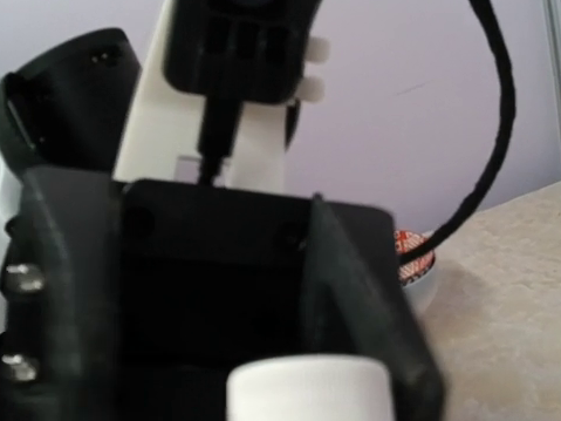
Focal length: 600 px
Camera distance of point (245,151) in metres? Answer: ~0.173 meters
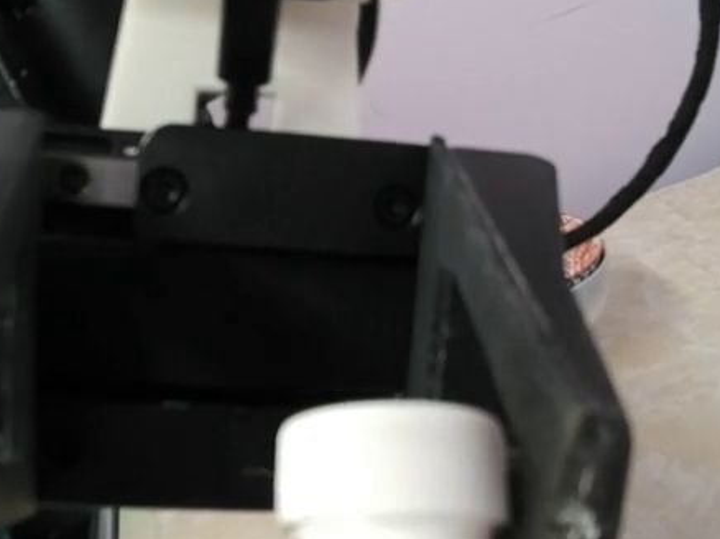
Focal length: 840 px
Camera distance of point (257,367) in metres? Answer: ~0.146 meters
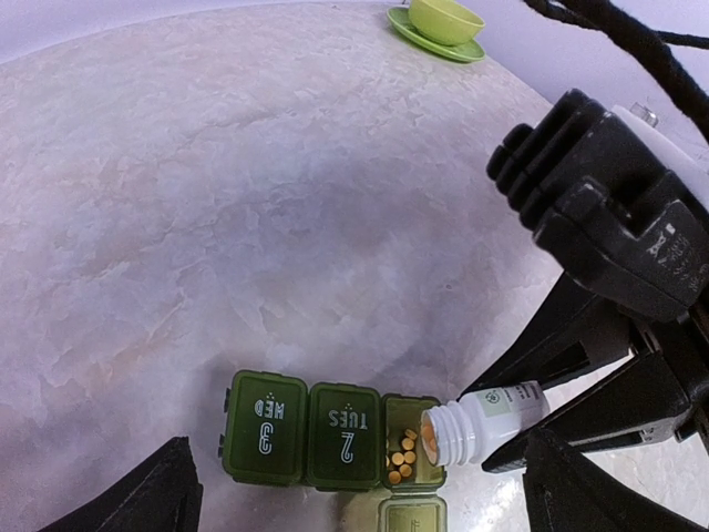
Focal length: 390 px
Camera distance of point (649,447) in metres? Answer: ~0.202 meters
